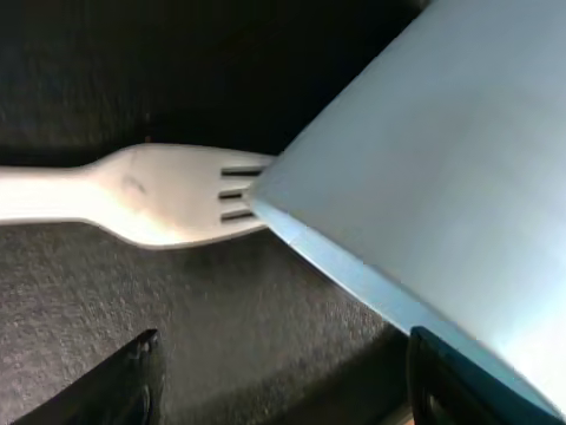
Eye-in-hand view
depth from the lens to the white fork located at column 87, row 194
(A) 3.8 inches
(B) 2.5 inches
(A) 3.8 inches

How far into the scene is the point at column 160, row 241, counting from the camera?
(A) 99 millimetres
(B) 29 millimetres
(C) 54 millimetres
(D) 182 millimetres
(A) 99 millimetres

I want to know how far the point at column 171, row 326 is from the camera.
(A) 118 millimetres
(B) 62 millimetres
(A) 118 millimetres

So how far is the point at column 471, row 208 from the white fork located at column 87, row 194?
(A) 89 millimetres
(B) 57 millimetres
(A) 89 millimetres

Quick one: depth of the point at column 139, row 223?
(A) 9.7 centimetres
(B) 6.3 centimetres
(A) 9.7 centimetres

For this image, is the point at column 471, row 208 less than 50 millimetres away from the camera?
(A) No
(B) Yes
(A) No

